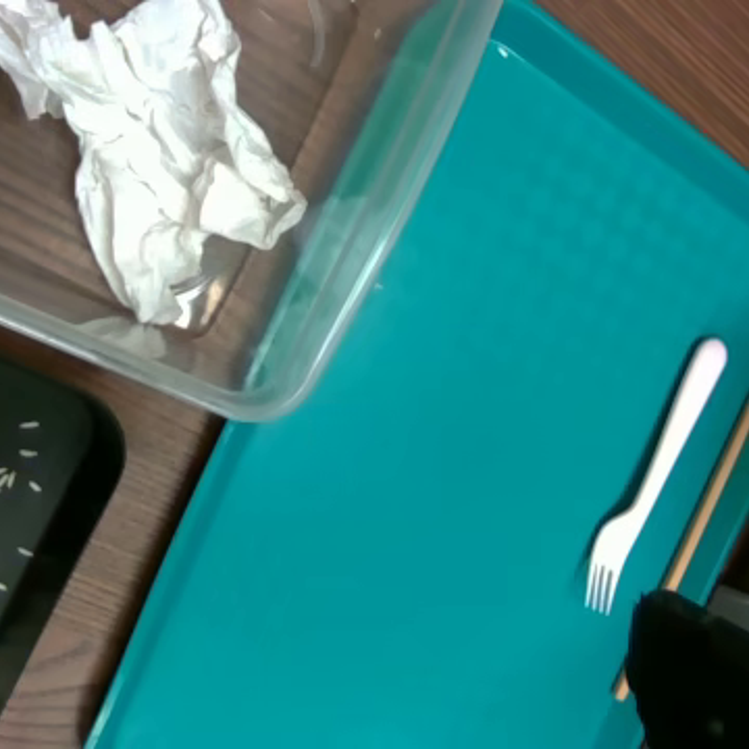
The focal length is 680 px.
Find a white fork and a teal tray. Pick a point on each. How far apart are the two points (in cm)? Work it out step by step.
White fork: at (614, 541), depth ≈ 36.3 cm
Teal tray: at (365, 616), depth ≈ 33.1 cm
Offset in the image plane ≈ 14.0 cm
Depth offset = 36.3 - 33.1 = 3.2 cm
Total distance = √(offset in the image plane² + depth offset²) = √(14.0² + 3.2²) = 14.4 cm
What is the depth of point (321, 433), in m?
0.308
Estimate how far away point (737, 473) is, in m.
0.388
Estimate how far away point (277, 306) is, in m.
0.287
